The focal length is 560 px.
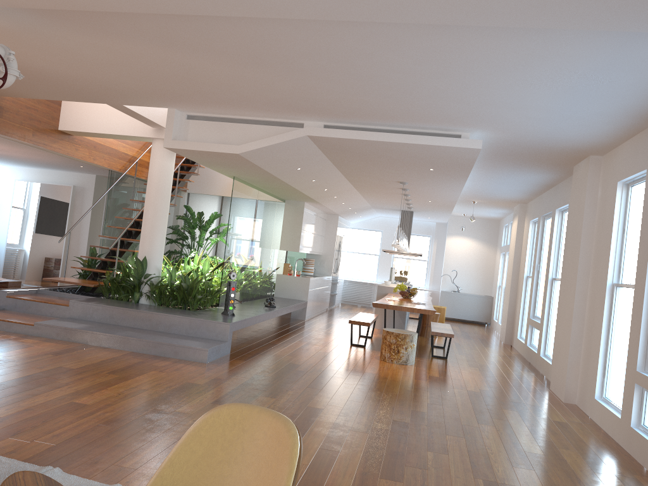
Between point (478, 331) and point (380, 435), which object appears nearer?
point (380, 435)

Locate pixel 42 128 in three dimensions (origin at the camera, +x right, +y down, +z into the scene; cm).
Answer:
(-373, -152, 742)

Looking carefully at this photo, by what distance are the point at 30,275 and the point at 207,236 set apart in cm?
355

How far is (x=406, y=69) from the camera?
13.5 ft

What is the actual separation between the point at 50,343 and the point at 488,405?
462 centimetres

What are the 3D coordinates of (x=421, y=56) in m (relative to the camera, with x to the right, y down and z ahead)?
(0.66, -1.27, 3.81)

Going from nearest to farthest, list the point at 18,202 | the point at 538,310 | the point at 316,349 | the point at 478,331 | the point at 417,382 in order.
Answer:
1. the point at 417,382
2. the point at 316,349
3. the point at 538,310
4. the point at 18,202
5. the point at 478,331

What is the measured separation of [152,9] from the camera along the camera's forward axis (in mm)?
3361

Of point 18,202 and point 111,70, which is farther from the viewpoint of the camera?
point 18,202

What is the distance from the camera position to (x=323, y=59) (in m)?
4.11

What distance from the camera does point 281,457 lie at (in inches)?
69.5

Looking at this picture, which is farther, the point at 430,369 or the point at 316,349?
the point at 316,349

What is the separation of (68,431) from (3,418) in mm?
467

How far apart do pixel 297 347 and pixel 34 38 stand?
4.82 meters

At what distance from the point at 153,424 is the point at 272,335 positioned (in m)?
4.63

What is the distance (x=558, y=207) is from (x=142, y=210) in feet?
20.0

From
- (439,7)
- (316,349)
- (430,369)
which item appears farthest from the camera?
(316,349)

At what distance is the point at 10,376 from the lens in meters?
4.60

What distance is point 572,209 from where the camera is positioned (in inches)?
262

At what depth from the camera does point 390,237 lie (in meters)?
15.6

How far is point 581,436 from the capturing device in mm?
4805

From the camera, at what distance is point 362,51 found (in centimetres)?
386

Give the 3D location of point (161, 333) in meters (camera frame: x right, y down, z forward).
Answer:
(-1.90, 1.06, 6.55)
